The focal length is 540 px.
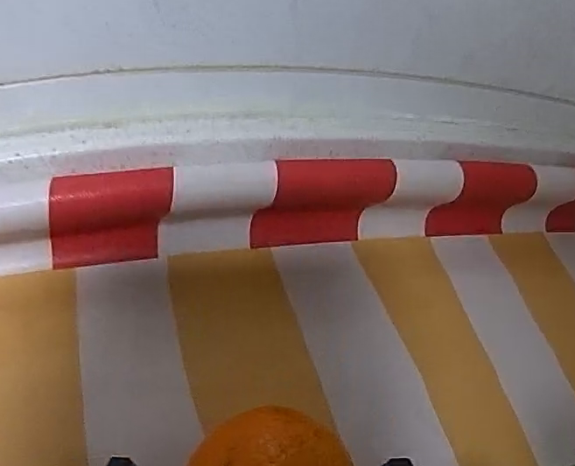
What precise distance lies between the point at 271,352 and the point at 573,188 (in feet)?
0.525

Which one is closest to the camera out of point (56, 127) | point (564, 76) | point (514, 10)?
point (56, 127)

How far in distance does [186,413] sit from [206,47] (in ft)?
0.371

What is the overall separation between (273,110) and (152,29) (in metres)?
0.051

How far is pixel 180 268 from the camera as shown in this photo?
184mm

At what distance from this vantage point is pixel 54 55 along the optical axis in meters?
0.148

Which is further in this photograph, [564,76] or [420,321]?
[564,76]

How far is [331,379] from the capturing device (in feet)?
0.528

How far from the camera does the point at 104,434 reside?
133mm

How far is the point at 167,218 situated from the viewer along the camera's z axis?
0.174 meters

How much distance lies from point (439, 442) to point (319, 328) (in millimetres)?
54

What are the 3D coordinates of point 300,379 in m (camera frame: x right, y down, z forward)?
(0.004, 0.044, 0.159)

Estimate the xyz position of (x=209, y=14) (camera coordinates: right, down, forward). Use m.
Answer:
(-0.023, -0.069, 0.157)

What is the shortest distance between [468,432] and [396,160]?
9.6cm

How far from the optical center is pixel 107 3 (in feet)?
0.472

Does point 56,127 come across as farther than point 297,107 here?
No

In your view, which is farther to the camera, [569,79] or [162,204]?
[569,79]

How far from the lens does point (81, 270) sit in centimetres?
17.5

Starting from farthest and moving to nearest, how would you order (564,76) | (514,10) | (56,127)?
(564,76), (514,10), (56,127)

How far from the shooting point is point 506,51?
19.8 centimetres

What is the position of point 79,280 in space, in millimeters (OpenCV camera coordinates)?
(-70, 14, 172)

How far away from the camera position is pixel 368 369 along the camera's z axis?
0.545 ft

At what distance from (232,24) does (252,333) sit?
99 mm
